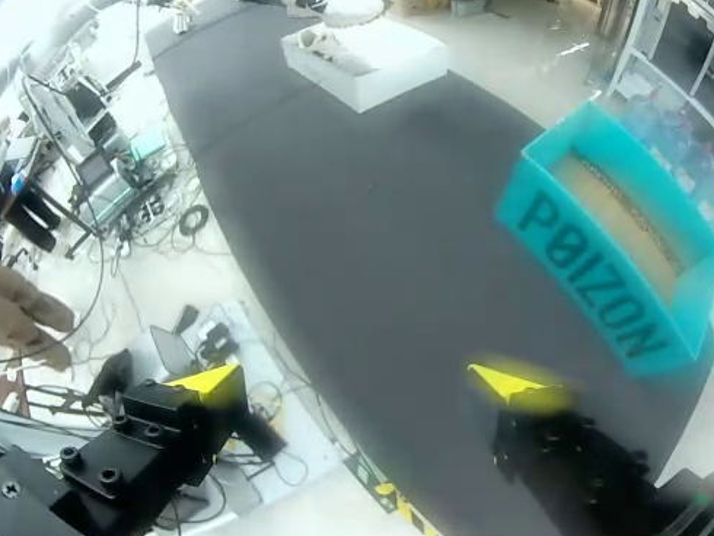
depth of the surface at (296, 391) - 41 in.
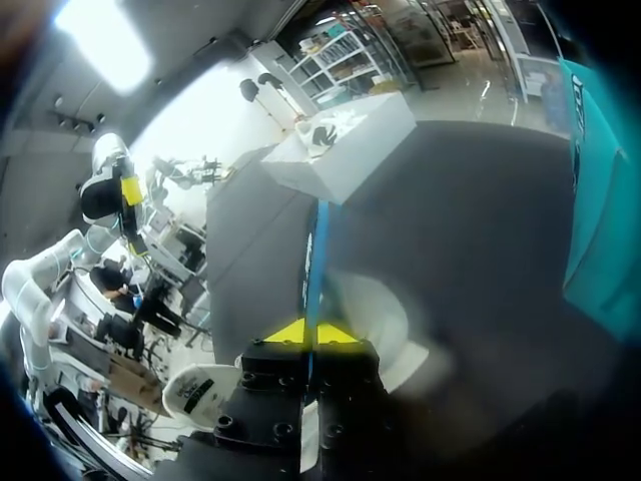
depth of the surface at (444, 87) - 83 in.
